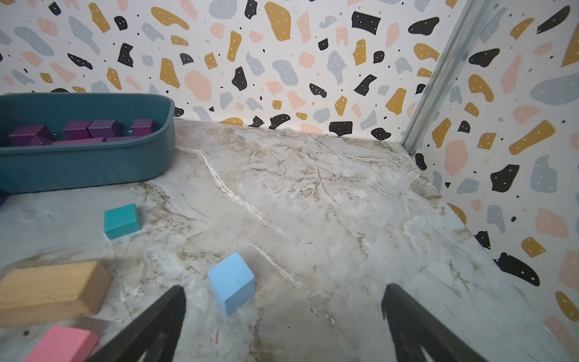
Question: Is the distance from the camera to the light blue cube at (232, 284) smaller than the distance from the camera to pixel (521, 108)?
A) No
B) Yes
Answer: B

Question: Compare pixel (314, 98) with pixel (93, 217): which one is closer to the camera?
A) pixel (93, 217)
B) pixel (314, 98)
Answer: A

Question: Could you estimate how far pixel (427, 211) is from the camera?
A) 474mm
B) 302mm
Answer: B

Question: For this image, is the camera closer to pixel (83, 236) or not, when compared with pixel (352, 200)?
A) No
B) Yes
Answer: B

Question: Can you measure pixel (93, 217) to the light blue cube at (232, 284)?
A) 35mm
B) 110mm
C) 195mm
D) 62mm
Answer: C

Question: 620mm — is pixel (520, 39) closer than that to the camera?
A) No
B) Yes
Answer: B

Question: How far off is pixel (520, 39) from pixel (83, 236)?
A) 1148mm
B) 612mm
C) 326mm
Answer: B

